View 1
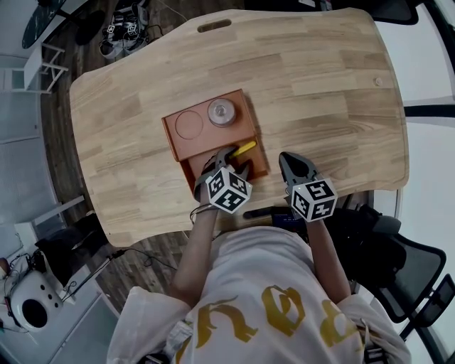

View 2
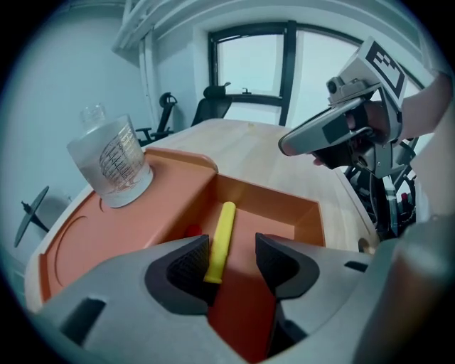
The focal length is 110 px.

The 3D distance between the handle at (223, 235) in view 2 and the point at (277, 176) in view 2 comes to 167 mm.
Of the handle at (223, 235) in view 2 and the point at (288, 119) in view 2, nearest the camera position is the handle at (223, 235) in view 2.
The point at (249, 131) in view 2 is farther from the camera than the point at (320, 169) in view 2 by 225 mm.
